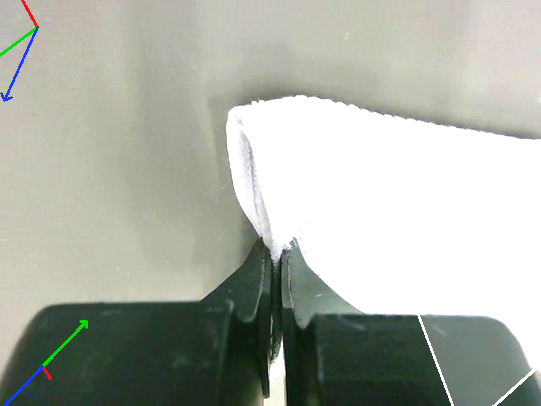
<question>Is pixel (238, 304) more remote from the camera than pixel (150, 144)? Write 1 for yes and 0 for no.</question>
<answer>0</answer>
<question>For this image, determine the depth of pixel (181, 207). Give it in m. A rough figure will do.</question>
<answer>0.14 metres or so.</answer>
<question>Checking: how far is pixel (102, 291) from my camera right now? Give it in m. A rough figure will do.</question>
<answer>Maybe 0.14 metres.</answer>
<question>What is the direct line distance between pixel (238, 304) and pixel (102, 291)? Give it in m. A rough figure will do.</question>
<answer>About 0.10 metres, straight-line.</answer>
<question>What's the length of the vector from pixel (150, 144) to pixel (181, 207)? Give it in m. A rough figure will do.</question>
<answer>About 0.03 metres apart.</answer>
